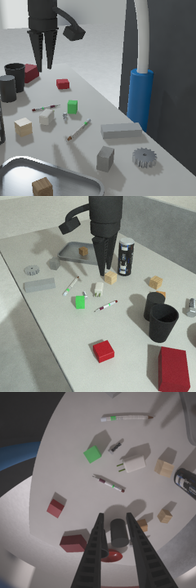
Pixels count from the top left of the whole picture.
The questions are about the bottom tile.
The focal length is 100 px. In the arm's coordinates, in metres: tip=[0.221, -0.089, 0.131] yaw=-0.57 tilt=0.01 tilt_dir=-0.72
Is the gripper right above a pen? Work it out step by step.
Pen: at (109, 484)
Going straight down, the gripper lands at: (111, 480)
Error right in the image ≈ -0.003 m
Error up in the image ≈ -0.006 m
Image right, in the arm's axes = (cos(yaw), sin(yaw)) = (cos(-0.57), sin(-0.57)) = (0.842, -0.540)
Image up, in the arm's axes = (-sin(yaw), cos(yaw)) = (0.540, 0.842)
Move = error right × image right + error up × image up = -0.003 × (0.842, -0.540) + (-0.006) × (0.540, 0.842) = (-0.006, -0.003) m
New position = tip + move = (0.221, -0.089) + (-0.006, -0.003) = (0.215, -0.092) m
Distance to move = √((-0.006)² + (-0.003)²) = 0.007 m
Lined up (within 0.02 m)? 0.007 < 0.02, so yes
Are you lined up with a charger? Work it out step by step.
Charger: at (133, 463)
Going straight down, the gripper lands at: (111, 480)
Error right in the image ≈ 0.042 m
Error up in the image ≈ 0.049 m
Image right, in the arm's axes = (cos(yaw), sin(yaw)) = (cos(-0.57), sin(-0.57)) = (0.842, -0.540)
Image up, in the arm's axes = (-sin(yaw), cos(yaw)) = (0.540, 0.842)
Move = error right × image right + error up × image up = 0.042 × (0.842, -0.540) + 0.049 × (0.540, 0.842) = (0.062, 0.019) m
New position = tip + move = (0.221, -0.089) + (0.062, 0.019) = (0.283, -0.070) m
Distance to move = √(0.062² + 0.019²) = 0.065 m
Lined up (within 0.02 m)? 0.065 ≥ 0.02, so no
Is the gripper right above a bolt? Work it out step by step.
Bolt: at (114, 449)
Going straight down, the gripper lands at: (111, 480)
Error right in the image ≈ 0.005 m
Error up in the image ≈ 0.076 m
Image right, in the arm's axes = (cos(yaw), sin(yaw)) = (cos(-0.57), sin(-0.57)) = (0.842, -0.540)
Image up, in the arm's axes = (-sin(yaw), cos(yaw)) = (0.540, 0.842)
Move = error right × image right + error up × image up = 0.005 × (0.842, -0.540) + 0.076 × (0.540, 0.842) = (0.045, 0.061) m
New position = tip + move = (0.221, -0.089) + (0.045, 0.061) = (0.266, -0.028) m
Distance to move = √(0.045² + 0.061²) = 0.076 m
Lined up (within 0.02 m)? 0.076 ≥ 0.02, so no
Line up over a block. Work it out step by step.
Block: at (92, 454)
Going straight down, the gripper lands at: (111, 480)
Error right in the image ≈ -0.037 m
Error up in the image ≈ 0.067 m
Image right, in the arm's axes = (cos(yaw), sin(yaw)) = (cos(-0.57), sin(-0.57)) = (0.842, -0.540)
Image up, in the arm's axes = (-sin(yaw), cos(yaw)) = (0.540, 0.842)
Move = error right × image right + error up × image up = -0.037 × (0.842, -0.540) + 0.067 × (0.540, 0.842) = (0.005, 0.076) m
New position = tip + move = (0.221, -0.089) + (0.005, 0.076) = (0.226, -0.013) m
Distance to move = √(0.005² + 0.076²) = 0.076 m
Already lined up (within 0.02 m)? 0.076 ≥ 0.02, so no
